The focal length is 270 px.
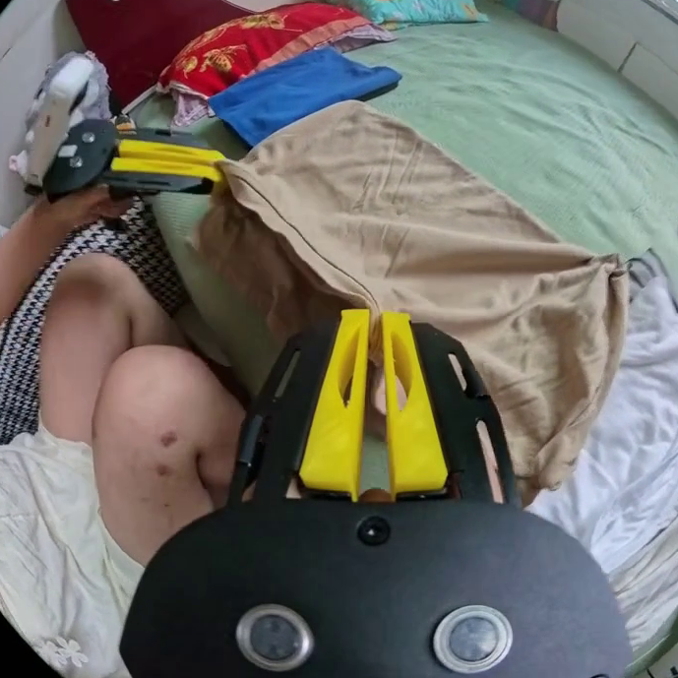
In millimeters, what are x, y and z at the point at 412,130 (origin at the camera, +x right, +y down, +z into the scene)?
(88, -273, 288)

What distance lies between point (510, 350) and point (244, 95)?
53.6cm

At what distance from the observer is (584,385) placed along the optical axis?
0.504ft

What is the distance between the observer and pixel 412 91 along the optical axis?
1.100 feet

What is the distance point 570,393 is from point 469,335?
99 mm

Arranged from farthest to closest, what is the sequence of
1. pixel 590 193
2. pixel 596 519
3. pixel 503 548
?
1. pixel 590 193
2. pixel 596 519
3. pixel 503 548

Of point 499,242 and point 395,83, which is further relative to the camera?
point 395,83

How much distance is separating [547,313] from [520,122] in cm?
34.4

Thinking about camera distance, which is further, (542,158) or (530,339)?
(542,158)

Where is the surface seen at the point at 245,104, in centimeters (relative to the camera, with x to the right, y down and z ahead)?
(-16.5, -36.1, 33.1)

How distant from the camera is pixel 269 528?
0.05 meters

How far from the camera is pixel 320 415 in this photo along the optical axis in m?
0.08

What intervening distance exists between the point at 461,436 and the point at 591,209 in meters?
0.40

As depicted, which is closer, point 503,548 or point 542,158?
point 503,548

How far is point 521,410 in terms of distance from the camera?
0.18m

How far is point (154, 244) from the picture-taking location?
543 millimetres

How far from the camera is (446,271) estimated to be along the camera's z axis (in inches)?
9.72

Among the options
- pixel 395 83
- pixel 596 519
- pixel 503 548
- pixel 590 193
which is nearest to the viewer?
pixel 503 548

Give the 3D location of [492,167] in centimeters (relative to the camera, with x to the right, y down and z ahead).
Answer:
(19.0, -21.9, 27.2)

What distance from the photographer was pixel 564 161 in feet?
0.85

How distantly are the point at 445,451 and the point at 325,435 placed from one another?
32 millimetres

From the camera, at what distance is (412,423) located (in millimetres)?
72

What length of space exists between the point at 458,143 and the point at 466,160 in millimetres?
38
